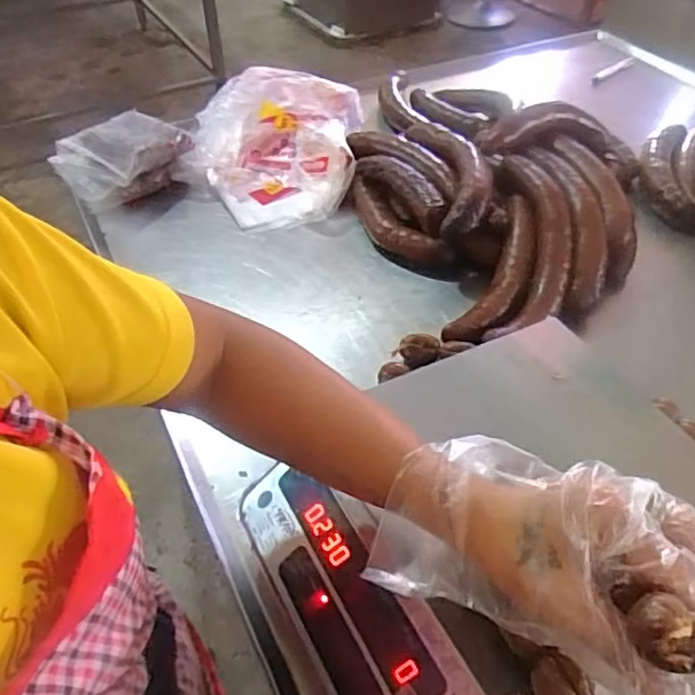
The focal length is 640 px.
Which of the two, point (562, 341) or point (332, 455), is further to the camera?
point (562, 341)

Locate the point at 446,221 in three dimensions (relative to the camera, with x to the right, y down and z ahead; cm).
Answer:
(11.6, -14.6, 74.8)

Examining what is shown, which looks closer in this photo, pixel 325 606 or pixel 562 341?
pixel 325 606

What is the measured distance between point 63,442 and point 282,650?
0.937 feet

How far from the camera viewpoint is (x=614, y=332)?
0.785m

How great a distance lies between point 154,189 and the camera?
3.001 feet

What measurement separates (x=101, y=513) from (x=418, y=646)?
0.237 meters

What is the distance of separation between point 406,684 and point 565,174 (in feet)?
2.062

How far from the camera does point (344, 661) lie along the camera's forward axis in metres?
0.427

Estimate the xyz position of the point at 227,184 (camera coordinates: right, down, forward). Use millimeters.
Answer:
(-172, -234, 920)

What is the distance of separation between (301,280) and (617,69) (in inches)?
33.16

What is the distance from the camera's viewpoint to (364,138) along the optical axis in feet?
3.007

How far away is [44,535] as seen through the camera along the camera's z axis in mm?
251

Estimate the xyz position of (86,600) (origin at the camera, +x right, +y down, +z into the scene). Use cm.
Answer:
(-10.4, 10.1, 25.6)

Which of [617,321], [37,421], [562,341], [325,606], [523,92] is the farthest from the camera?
[523,92]

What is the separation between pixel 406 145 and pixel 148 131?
36.7cm

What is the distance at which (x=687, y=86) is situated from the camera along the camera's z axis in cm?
116.2

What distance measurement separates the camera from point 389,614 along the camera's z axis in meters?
0.425

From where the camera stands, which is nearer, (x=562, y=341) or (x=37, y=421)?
(x=37, y=421)

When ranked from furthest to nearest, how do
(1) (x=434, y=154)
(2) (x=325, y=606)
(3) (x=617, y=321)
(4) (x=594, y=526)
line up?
(1) (x=434, y=154) → (3) (x=617, y=321) → (2) (x=325, y=606) → (4) (x=594, y=526)

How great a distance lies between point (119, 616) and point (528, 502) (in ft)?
0.660

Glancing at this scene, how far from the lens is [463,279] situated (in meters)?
0.807

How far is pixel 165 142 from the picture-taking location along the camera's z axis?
0.903 metres
